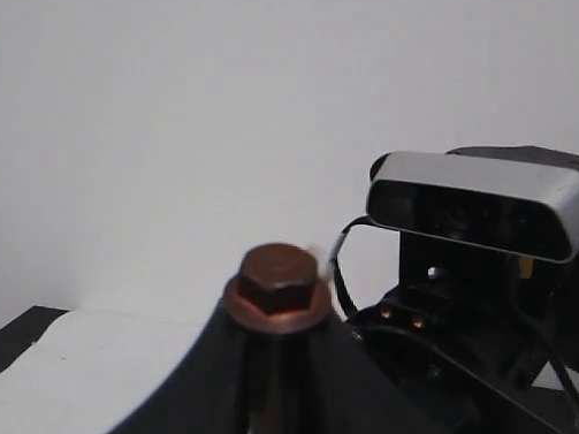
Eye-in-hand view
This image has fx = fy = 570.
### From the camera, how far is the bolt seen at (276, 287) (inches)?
It's roughly 3.8 in from the lens.

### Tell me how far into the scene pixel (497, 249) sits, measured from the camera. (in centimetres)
It's about 20.9 cm away.

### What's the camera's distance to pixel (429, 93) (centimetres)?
61.6 cm.

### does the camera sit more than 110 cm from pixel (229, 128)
nope

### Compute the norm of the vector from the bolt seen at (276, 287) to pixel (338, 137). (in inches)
That's roughly 22.5 in.

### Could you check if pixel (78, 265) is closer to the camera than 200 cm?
yep

